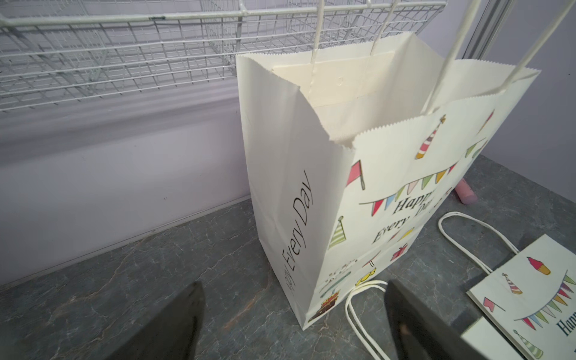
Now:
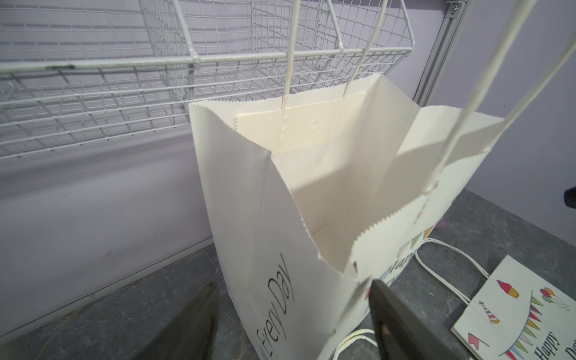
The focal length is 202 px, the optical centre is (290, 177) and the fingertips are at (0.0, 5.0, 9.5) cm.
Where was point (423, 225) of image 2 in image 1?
[435, 164]
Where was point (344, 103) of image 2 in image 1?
[371, 62]
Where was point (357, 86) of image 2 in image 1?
[385, 45]
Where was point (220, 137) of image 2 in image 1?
[260, 81]
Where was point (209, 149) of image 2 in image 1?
[252, 94]
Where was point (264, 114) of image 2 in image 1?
[296, 67]
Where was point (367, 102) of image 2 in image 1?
[396, 62]
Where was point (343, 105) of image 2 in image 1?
[370, 63]
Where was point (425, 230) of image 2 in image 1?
[437, 172]
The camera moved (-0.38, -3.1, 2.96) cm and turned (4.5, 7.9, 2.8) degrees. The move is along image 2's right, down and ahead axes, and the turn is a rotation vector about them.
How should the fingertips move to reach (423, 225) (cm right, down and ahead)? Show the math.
Match in image 1: (435, 164)
Lens distortion: small
With the camera's turn undone = (435, 164) rotated by (-4.5, -7.9, -2.8) degrees = (396, 174)
Shift in y = 174 - 225 = -51 px
Pixels from centre = 174 - 177 = -3 px
Depth = (focal length × move down - pixels from centre × move ahead) / shift = (202 × (-3.1) - (-3) × 2.96) / (-51) = (-626.2 - (-8.88)) / (-51) = -617.32 / (-51) = 12.1 cm
Right of the camera ≈ 8.0 cm
Down from the camera ≈ 2.7 cm
From the fingertips = (right, down, depth) - fingertips = (8.0, 2.7, 12.1) - (0.0, 5.0, 9.5) = (8.0, -2.3, 2.6) cm
Is that point where the fingertips would close? no
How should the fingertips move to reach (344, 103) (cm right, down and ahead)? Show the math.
Match in image 1: (371, 62)
Lens distortion: small, but non-square pixels can throw off triangulation
Estimated depth ≈ 20.0 cm
Right of the camera ≈ 5.3 cm
Down from the camera ≈ -6.8 cm
From the fingertips = (right, down, depth) - fingertips = (5.3, -6.8, 20.0) - (0.0, 5.0, 9.5) = (5.3, -11.8, 10.5) cm
Is that point where the fingertips would close? no
